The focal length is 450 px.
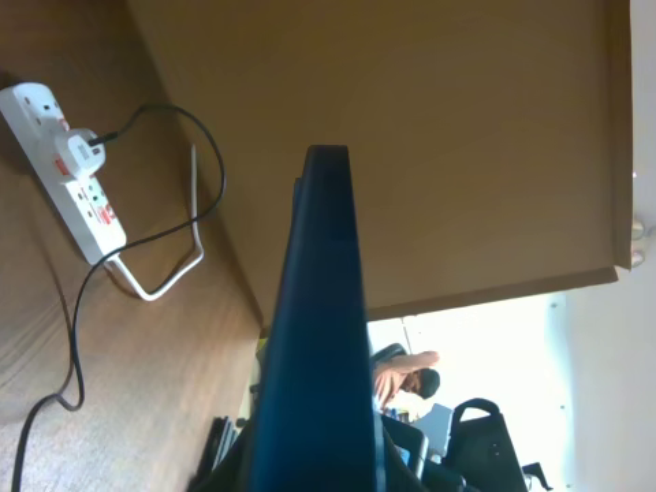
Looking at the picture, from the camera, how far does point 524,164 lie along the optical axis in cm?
84.7

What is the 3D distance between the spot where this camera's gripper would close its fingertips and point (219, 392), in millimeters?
728

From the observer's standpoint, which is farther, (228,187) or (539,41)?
(228,187)

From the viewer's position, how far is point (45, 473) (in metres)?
0.403

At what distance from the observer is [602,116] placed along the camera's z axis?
0.796 metres

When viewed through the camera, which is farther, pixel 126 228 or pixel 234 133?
pixel 234 133

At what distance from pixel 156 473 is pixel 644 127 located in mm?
2759

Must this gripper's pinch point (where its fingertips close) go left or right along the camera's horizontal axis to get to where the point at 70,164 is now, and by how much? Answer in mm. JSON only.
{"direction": "left", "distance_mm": 266}

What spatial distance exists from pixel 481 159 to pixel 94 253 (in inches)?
26.76

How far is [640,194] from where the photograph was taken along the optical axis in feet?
8.179

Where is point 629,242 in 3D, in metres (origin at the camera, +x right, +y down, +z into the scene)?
(0.598, -0.007, 0.877)

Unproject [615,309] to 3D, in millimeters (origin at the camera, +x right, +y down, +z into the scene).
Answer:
(1835, 406, 2816)

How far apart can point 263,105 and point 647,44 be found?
7.437 feet

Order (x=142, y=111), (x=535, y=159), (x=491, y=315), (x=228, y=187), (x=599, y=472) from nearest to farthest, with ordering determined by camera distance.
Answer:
(x=142, y=111)
(x=535, y=159)
(x=228, y=187)
(x=491, y=315)
(x=599, y=472)

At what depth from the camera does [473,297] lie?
984 millimetres

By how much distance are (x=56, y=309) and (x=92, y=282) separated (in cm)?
6.6

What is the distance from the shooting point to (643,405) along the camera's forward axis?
3080 millimetres

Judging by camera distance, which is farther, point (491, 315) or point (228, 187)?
point (491, 315)

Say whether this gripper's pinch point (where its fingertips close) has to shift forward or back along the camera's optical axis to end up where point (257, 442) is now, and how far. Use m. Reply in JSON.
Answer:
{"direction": "back", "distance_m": 0.027}

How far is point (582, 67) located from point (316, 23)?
0.469 m

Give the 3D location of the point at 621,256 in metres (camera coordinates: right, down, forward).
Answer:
(0.599, 0.021, 0.902)

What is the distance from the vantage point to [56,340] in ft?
1.481

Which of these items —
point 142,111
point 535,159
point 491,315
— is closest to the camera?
point 142,111

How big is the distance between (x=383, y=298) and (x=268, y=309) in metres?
0.272

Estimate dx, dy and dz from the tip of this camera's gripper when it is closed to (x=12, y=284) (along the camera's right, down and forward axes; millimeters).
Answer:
(-298, 3, 322)

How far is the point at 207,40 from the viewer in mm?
800

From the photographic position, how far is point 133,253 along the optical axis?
0.614m
